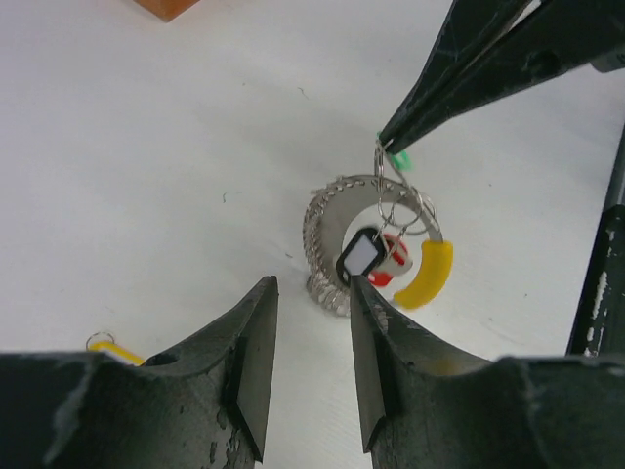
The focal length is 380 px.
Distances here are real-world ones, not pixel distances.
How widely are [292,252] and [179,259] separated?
0.09 metres

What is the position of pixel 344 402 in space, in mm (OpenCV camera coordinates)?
(18, 121, 272)

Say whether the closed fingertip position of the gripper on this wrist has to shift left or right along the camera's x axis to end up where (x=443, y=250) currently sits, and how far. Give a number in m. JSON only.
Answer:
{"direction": "right", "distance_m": 0.069}

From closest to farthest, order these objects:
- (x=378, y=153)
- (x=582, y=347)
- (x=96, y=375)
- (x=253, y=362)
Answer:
(x=96, y=375) → (x=253, y=362) → (x=378, y=153) → (x=582, y=347)

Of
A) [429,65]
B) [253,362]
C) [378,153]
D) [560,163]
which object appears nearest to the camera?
[253,362]

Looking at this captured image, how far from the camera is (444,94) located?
132mm

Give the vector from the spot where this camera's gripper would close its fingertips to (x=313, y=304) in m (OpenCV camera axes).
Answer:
(-0.001, 0.036, 0.147)

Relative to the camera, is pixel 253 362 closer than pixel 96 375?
No

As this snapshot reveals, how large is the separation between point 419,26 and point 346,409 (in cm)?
40.2

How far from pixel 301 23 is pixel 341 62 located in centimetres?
6.6

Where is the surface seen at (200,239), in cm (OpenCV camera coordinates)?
(-9.5, 0.5, 30.6)

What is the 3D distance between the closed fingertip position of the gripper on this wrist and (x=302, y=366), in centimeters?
15.1

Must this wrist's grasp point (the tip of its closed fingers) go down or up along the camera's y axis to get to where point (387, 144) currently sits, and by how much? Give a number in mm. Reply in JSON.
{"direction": "up", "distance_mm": 58}

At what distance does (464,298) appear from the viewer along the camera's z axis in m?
0.31

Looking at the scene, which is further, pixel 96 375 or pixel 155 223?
pixel 155 223

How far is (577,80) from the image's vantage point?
1.381ft

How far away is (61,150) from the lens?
1.058 ft

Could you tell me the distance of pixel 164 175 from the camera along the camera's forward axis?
0.32 meters

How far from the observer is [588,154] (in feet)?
1.25

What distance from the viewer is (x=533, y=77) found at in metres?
0.11

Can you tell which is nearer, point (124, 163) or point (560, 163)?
point (124, 163)

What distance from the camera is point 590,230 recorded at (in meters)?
0.35

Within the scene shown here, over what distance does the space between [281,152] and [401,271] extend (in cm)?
17.9

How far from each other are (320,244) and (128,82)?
259 mm

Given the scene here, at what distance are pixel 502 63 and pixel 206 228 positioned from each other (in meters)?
0.25

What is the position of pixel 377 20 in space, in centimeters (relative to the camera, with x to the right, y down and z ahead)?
(6.6, -23.9, 42.3)

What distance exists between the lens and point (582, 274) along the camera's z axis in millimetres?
331
